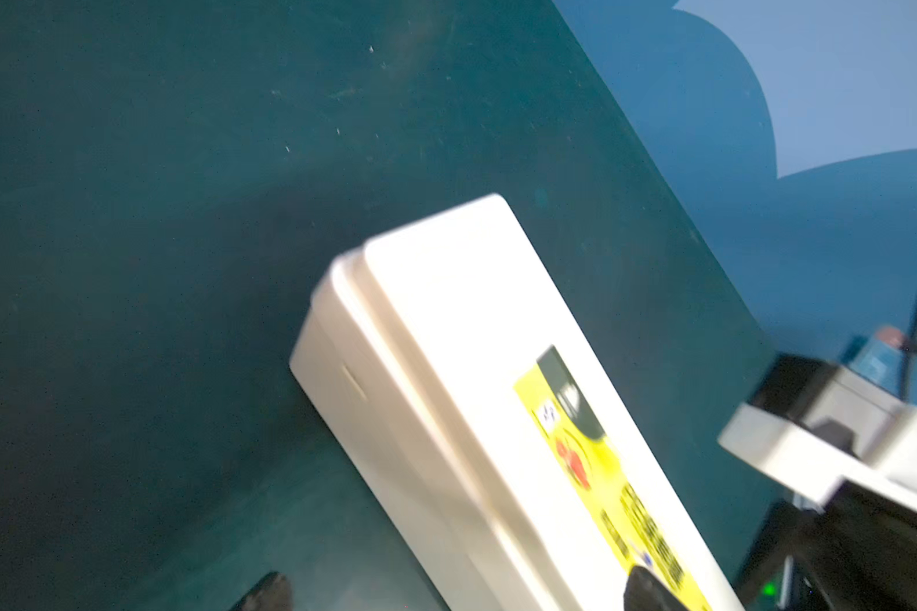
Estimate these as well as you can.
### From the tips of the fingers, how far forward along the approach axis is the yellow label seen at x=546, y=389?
5.3 cm forward.

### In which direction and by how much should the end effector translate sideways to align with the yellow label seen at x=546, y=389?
Just about 3.1 cm right.

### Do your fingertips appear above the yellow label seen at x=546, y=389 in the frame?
No.

